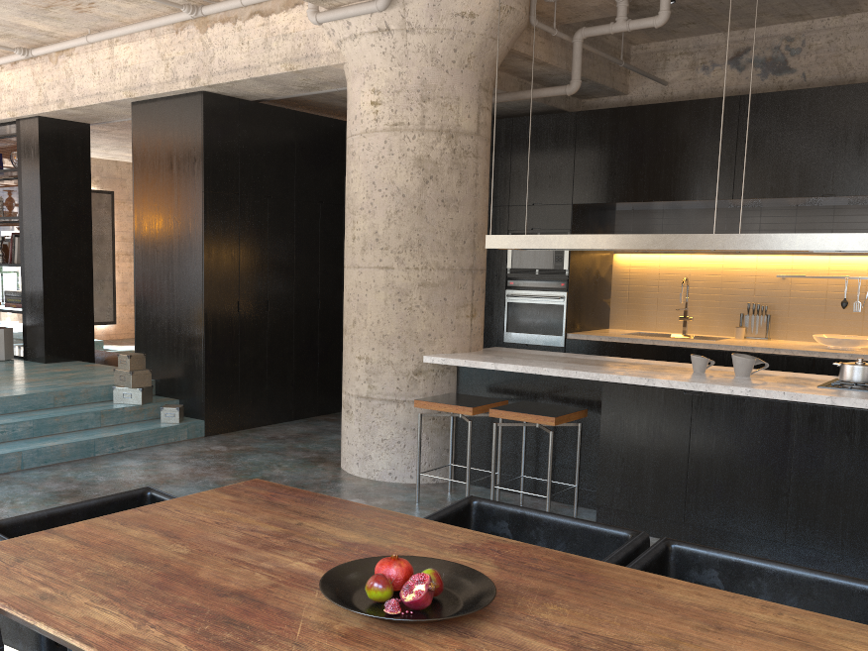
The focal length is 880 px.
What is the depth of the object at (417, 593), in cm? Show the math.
Endpoints: (417, 572), (417, 610)
Real size ≈ 9.1 cm
Apparent size = 610 − 572 = 38 px
Distance from the camera = focal length × real size ÷ apparent size = 880 × 9.1 ÷ 38 = 210.7 cm
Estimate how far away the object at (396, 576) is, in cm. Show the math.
Endpoints: (380, 559), (404, 584)
Real size ≈ 8.4 cm
Apparent size = √((404 − 380)² + (584 − 559)²) = 35 px
Distance from the camera = focal length × real size ÷ apparent size = 880 × 8.4 ÷ 35 = 211.2 cm
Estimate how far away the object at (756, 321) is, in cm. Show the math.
Endpoints: (754, 303), (754, 337)
Real size ≈ 31.5 cm
Apparent size = 337 − 303 = 34 px
Distance from the camera = focal length × real size ÷ apparent size = 880 × 31.5 ÷ 34 = 815.3 cm
